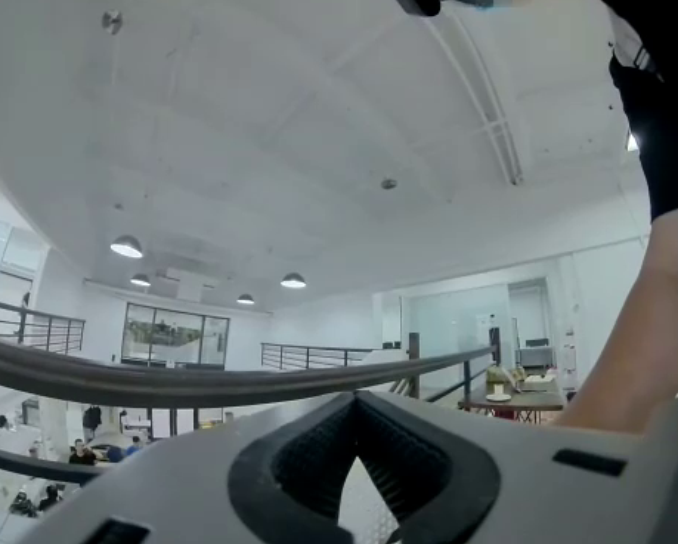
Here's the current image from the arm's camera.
1. Is it the case that the spot at x=365, y=166 lies farther from the camera than the spot at x=378, y=114? Reply YES or NO.
YES
2. How far does the spot at x=256, y=135 lie from the point of view of this shot?
around 2.76m
3. How far into the scene is the spot at x=203, y=104, counting from the camera?
around 2.21m
4. How far does the spot at x=203, y=104 sit from the spot at x=365, y=166?
around 2.45m
5. What's the depth of the spot at x=307, y=249 in this frame?
around 5.88m
6. Is the spot at x=432, y=102 at a shallower depth than the spot at x=191, y=306? Reply YES or NO.
YES
7. what is distance between the spot at x=191, y=306 and the spot at x=378, y=114
around 6.68m
